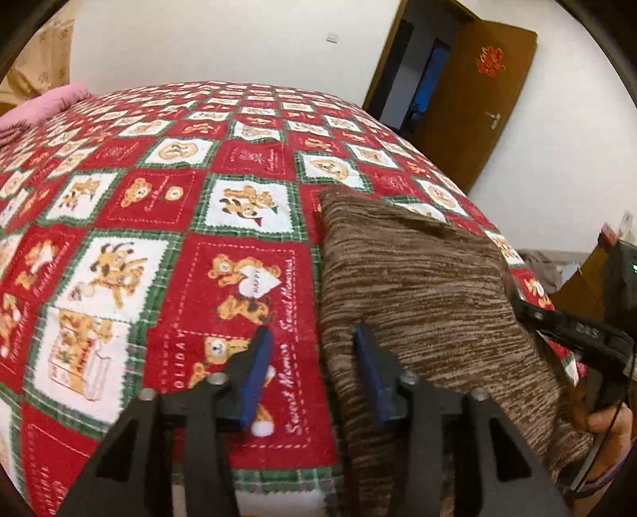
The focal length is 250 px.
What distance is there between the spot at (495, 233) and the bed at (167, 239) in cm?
Roughly 46.0 cm

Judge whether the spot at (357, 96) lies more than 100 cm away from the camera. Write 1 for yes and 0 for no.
1

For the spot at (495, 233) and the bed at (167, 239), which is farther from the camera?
The spot at (495, 233)

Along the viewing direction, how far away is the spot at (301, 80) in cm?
Roughly 149.5 cm

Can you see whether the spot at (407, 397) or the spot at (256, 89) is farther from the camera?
The spot at (256, 89)

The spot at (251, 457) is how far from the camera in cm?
Roughly 8.3 cm

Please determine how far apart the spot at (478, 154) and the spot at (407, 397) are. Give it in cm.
Roughly 226.0 cm

